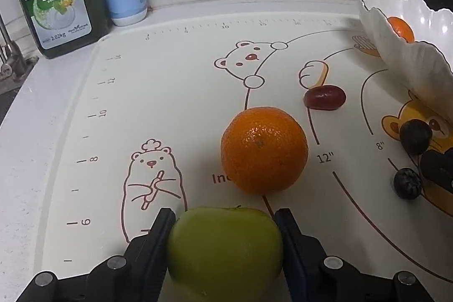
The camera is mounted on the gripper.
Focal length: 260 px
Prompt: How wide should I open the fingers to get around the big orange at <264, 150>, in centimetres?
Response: roughly 4.7 cm

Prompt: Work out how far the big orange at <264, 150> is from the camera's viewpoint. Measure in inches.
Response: roughly 4.9 in

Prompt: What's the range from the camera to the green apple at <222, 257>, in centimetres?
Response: roughly 8.2 cm

